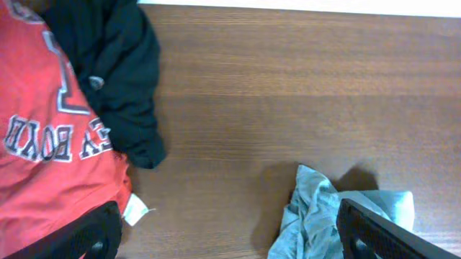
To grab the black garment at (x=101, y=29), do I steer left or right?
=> I'm going with left.
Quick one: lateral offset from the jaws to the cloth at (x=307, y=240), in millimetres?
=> About 108 millimetres right.
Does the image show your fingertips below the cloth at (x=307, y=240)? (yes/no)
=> No.
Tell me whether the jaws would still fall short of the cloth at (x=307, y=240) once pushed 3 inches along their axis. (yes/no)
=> yes
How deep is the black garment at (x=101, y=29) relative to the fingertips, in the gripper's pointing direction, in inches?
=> Roughly 10.5 inches.
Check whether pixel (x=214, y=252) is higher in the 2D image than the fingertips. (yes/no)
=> No.
